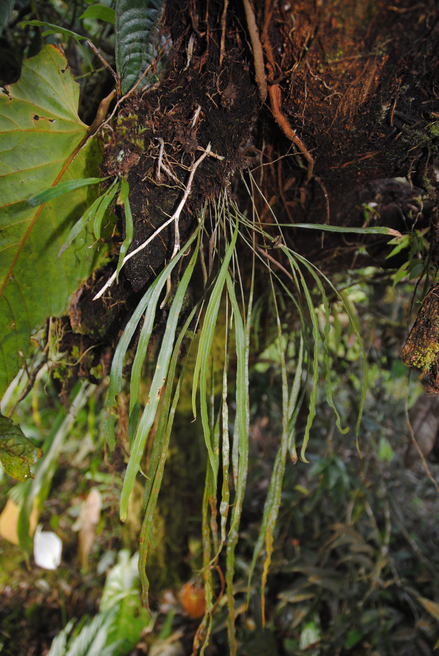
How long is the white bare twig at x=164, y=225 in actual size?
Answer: 4.6 inches
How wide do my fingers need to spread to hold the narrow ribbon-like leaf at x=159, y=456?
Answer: 0.3 inches
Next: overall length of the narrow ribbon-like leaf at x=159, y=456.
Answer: 6.8 inches
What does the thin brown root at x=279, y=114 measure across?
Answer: 0.2 inches
